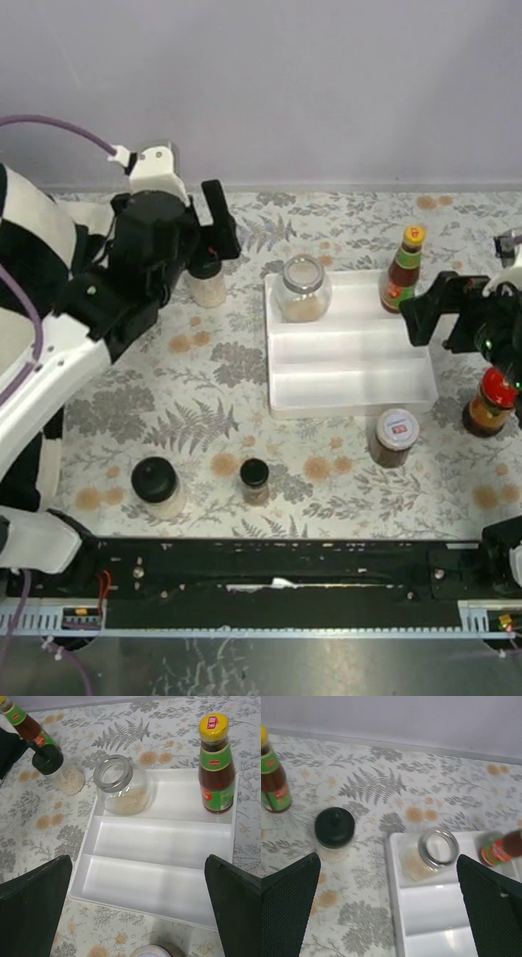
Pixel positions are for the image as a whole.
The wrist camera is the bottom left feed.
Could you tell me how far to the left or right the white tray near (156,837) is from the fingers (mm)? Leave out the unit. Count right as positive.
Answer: 35
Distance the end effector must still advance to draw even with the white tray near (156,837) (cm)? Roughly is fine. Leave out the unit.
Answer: 19
